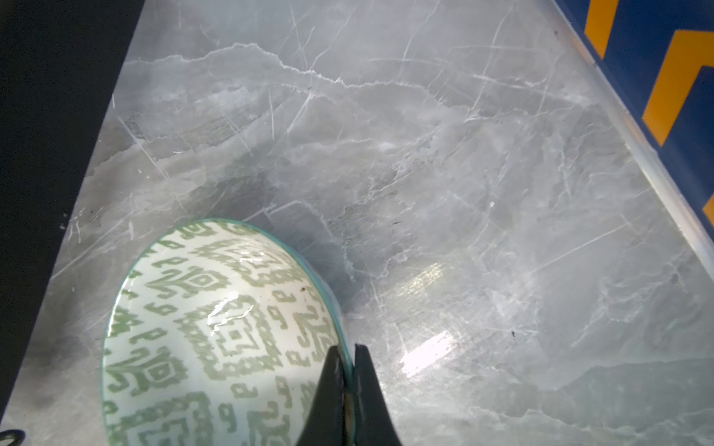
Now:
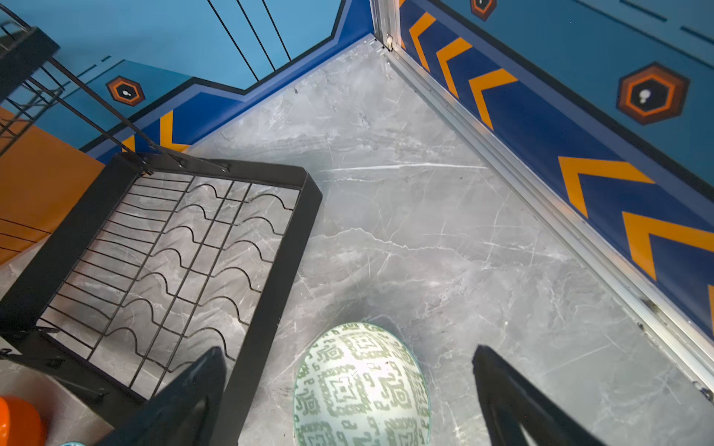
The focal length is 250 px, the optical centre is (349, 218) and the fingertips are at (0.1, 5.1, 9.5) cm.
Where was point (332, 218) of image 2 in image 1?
[195, 22]
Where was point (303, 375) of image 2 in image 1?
[123, 328]
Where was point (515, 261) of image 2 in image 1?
[517, 108]
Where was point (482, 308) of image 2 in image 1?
[460, 183]
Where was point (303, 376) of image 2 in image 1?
[122, 331]
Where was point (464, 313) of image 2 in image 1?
[431, 192]
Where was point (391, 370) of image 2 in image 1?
[311, 302]
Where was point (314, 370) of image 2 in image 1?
[159, 314]
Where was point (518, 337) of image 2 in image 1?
[506, 224]
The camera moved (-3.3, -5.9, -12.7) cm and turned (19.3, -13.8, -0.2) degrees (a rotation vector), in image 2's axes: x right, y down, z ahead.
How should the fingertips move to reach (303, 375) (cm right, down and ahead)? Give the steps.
Match in image 1: (123, 328)
Lens distortion: small
With the camera's turn undone = (123, 328) rotated by (-19.3, 13.8, 0.2) degrees = (180, 415)
Shift in x = 180 − 303 = -123 px
Pixels from centre = 180 − 349 = -169 px
Depth = (focal length × move right − pixels from centre × move ahead) / shift = (250 × (-3.3) − (-169) × (-12.7)) / (-123) = (-825 − 2146.3) / (-123) = -2971.3 / (-123) = 24.2 cm
Right of the camera ≈ -4.4 cm
Down from the camera ≈ 14.2 cm
From the fingertips = (right, down, depth) − fingertips = (-4.4, 14.2, 24.2) − (0.1, 5.1, 9.5) = (-4.5, 9.1, 14.7) cm
Is that point where the fingertips would close? no
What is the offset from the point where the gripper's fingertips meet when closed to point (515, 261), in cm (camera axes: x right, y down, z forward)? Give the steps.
Match in image 1: (517, 108)
Lens distortion: small
With the camera's turn undone = (517, 108) rotated by (-19.3, 13.8, 0.2) degrees = (600, 187)
Shift in x = 600 − 515 = 85 px
Pixels from centre = 600 − 349 = 251 px
Depth = (focal length × move right − pixels from centre × move ahead) / shift = (250 × (-3.3) − 251 × (-12.7)) / 85 = (-825 − (-3187.7)) / 85 = 2362.7 / 85 = 27.8 cm
Right of the camera ≈ 18.5 cm
Down from the camera ≈ 4.5 cm
From the fingertips = (right, down, depth) − fingertips = (18.5, 4.5, 27.8) − (0.1, 5.1, 9.5) = (18.4, -0.6, 18.3) cm
Is that point where the fingertips would close? no
